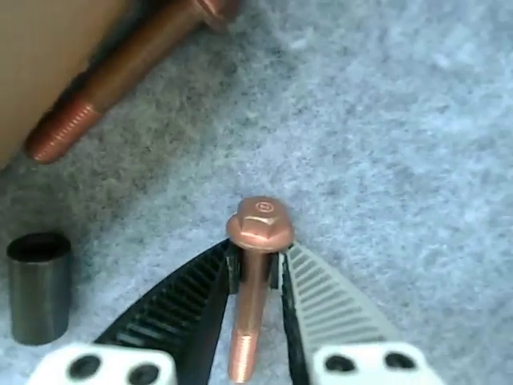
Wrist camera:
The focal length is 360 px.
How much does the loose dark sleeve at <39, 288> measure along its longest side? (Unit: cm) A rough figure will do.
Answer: 4 centimeters
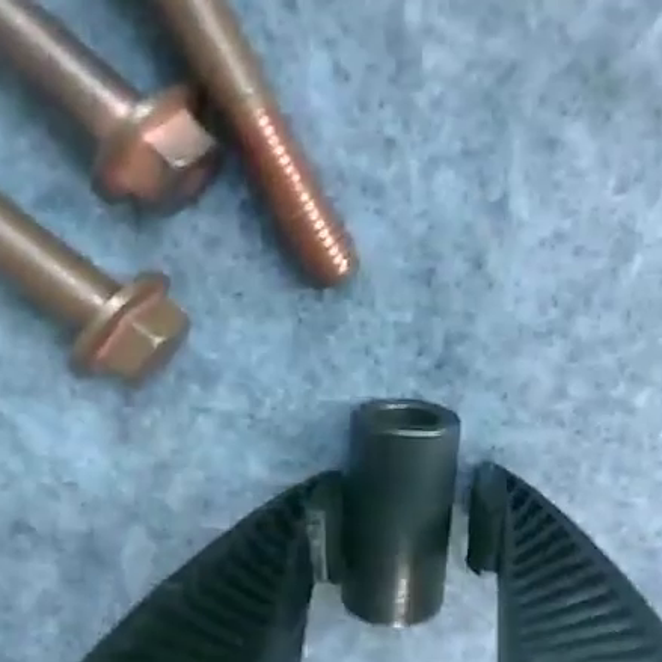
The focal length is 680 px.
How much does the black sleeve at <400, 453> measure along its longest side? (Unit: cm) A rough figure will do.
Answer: 4 centimeters
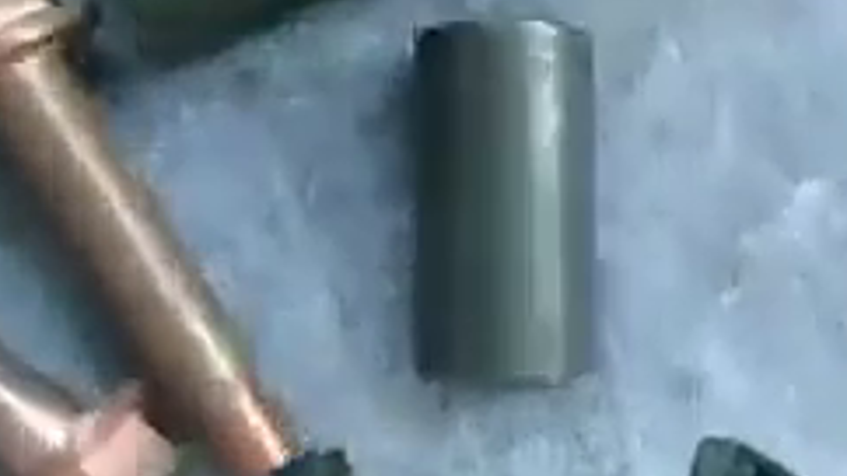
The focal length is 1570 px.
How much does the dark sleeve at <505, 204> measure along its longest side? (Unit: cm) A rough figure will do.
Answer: 4 centimeters
